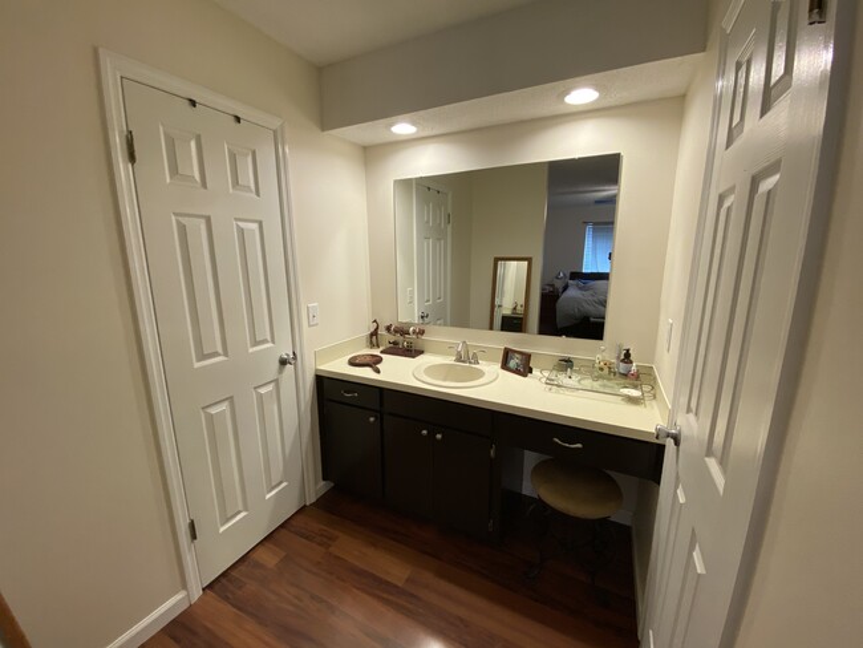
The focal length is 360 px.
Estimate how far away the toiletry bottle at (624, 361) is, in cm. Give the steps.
Opposite edges: (628, 347), (624, 375)
Real size ≈ 13.7 cm
Size in pixels = √((628 − 624)² + (375 − 347)²) = 28 px
Depth = focal length × real size / size in pixels = 360 × 13.7 / 28 = 176.1 cm
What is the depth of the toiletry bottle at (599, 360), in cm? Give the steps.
Opposite edges: (601, 344), (601, 372)
Real size ≈ 14.2 cm
Size in pixels = 372 − 344 = 28 px
Depth = focal length × real size / size in pixels = 360 × 14.2 / 28 = 182.6 cm
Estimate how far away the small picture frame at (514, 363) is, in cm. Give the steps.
Opposite edges: (501, 361), (531, 369)
Real size ≈ 17.5 cm
Size in pixels = √((531 − 501)² + (369 − 361)²) = 31 px
Depth = focal length × real size / size in pixels = 360 × 17.5 / 31 = 203.2 cm
